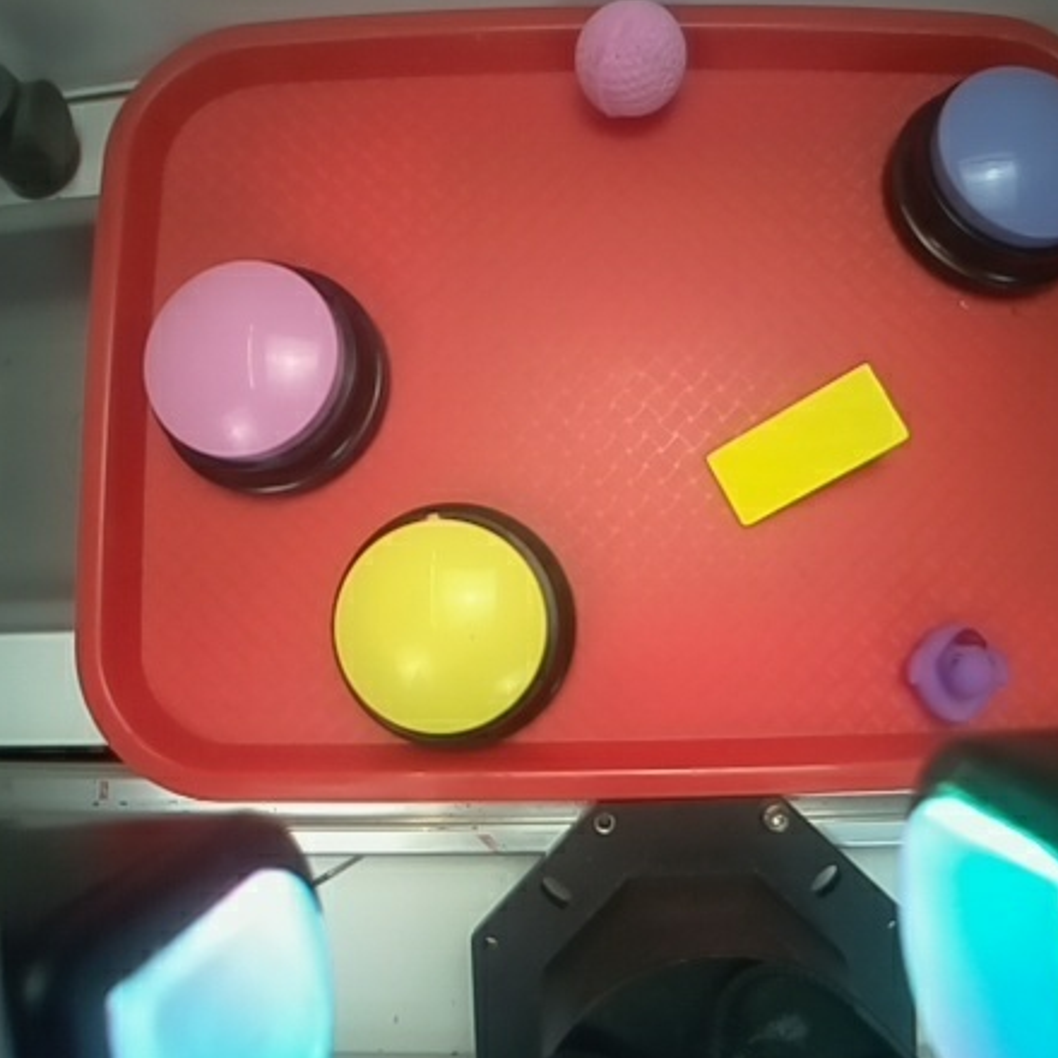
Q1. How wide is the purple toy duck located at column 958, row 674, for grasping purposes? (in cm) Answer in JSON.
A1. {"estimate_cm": 3.2}

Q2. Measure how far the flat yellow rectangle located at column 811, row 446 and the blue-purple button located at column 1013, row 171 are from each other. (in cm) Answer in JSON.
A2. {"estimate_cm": 12.2}

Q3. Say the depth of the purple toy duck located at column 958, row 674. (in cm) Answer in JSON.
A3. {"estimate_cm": 28.4}

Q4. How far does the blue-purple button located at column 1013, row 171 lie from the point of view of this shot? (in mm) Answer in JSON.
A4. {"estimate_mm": 273}

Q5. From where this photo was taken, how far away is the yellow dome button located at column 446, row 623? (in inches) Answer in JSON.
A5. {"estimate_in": 10.2}

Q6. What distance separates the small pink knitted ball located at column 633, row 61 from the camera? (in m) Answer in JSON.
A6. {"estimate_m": 0.280}

